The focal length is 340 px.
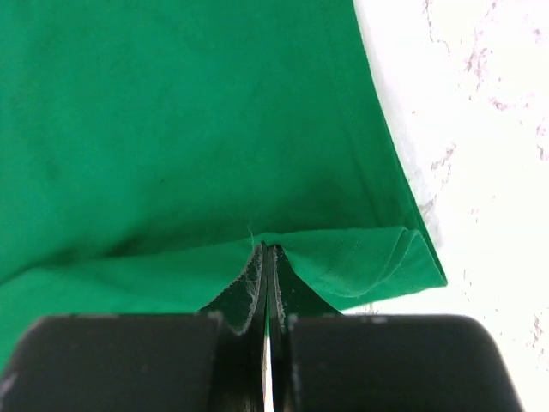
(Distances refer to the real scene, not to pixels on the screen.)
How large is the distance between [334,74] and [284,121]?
3.4 cm

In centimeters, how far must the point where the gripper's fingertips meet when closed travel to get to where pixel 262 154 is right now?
6.1

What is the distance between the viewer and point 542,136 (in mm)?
162

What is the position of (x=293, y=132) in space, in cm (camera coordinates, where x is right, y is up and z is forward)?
(1.1, 3.9, 17.8)

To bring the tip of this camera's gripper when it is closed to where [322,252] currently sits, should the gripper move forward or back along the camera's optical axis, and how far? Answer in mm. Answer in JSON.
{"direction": "forward", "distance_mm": 33}

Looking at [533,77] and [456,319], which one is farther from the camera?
[533,77]

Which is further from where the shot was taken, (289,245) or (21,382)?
(289,245)

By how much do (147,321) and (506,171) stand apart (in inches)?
7.53

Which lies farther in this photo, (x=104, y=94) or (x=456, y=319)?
(x=104, y=94)

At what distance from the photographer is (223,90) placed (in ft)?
0.579

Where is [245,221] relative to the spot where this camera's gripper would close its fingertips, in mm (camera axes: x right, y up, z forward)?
(-14, 13, 47)

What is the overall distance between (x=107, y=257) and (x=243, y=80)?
0.138 metres

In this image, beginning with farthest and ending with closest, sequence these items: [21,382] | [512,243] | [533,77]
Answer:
[512,243] → [533,77] → [21,382]

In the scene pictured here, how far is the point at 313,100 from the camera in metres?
0.172

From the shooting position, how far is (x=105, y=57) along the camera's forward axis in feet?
0.592

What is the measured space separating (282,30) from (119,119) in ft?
0.336

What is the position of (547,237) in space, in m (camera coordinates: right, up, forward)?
(0.146, -0.016, 0.176)

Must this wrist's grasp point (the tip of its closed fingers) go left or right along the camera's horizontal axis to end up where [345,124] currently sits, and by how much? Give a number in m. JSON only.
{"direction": "right", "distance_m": 0.039}

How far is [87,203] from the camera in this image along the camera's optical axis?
206mm

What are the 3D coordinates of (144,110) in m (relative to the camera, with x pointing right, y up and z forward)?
(-0.072, 0.054, 0.186)

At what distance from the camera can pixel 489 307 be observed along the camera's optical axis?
193 millimetres

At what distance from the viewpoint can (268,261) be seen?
0.123 metres

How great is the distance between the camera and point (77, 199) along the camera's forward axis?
8.12 inches

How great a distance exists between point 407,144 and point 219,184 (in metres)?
0.104

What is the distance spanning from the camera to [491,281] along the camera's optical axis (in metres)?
0.188

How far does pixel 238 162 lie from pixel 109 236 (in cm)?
9.6

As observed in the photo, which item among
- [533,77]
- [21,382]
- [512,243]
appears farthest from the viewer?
[512,243]
